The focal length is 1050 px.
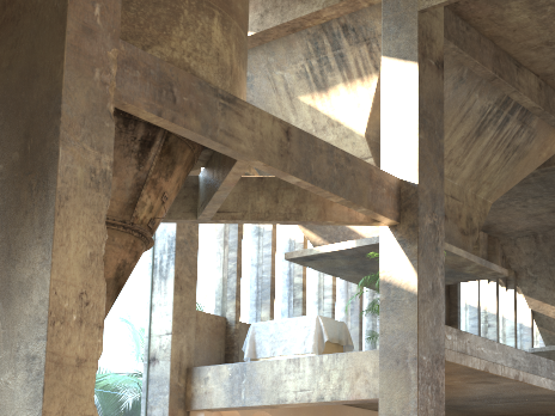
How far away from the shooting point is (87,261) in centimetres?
890

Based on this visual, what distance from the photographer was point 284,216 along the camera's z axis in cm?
1486

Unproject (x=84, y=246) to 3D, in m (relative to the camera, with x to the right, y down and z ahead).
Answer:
(-1.65, 0.33, 8.90)

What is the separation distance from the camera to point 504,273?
19522 millimetres

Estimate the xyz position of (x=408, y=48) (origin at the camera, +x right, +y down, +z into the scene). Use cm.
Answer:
(184, -223, 1558)

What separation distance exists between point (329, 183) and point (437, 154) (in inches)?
96.1

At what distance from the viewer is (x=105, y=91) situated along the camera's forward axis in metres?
9.45

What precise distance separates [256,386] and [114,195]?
527 centimetres

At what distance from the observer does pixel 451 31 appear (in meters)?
16.8

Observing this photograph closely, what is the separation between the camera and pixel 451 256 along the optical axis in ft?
60.2

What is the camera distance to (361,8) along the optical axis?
1681 cm

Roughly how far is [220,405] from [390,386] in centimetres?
341

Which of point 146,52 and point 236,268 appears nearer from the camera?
point 146,52

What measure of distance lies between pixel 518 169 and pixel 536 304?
306 inches

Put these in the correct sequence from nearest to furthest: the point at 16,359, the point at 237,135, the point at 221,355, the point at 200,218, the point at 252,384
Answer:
the point at 16,359 → the point at 237,135 → the point at 200,218 → the point at 252,384 → the point at 221,355

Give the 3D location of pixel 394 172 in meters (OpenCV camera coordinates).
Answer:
(1.62, -0.47, 15.17)

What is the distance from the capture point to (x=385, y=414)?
46.7 ft

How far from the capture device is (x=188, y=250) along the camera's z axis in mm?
17766

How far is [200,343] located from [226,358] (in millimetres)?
667

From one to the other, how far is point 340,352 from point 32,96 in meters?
8.95

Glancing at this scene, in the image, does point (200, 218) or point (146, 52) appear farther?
point (200, 218)

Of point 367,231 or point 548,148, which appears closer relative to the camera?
point 367,231

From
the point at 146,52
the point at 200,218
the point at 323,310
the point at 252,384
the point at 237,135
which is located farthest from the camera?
the point at 323,310
